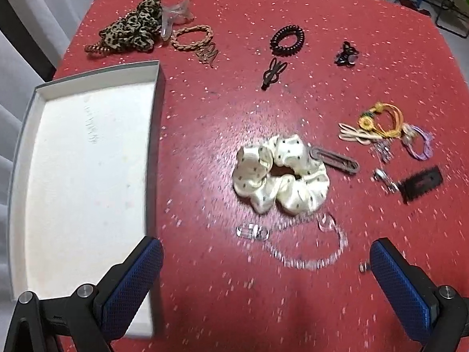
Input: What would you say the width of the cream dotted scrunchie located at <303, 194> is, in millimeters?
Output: 67
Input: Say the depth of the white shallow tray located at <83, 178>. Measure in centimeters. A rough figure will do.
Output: 23
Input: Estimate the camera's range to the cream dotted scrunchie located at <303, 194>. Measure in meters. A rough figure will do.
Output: 0.24
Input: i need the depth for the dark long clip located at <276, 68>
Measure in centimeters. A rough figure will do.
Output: 30
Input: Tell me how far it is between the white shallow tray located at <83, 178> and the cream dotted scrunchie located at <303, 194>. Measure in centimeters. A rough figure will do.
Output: 25
